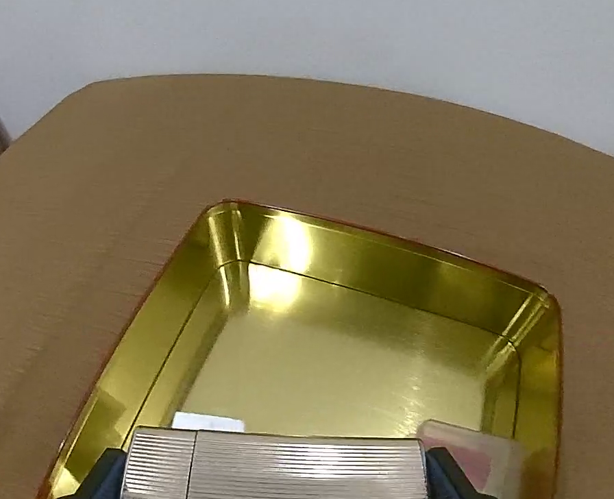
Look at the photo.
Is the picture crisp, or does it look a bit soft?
It looks a bit soft and grainy, with bright glare on the shiny surfaces.

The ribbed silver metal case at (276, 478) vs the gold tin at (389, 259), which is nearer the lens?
ribbed silver metal case

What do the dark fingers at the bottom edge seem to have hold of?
A ribbed silver metal case

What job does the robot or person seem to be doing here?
Moving an item into or out of a container

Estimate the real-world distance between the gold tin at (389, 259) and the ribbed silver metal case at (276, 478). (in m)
0.137

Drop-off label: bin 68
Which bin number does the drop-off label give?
The label gives bin 68.

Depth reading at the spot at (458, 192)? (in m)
0.291

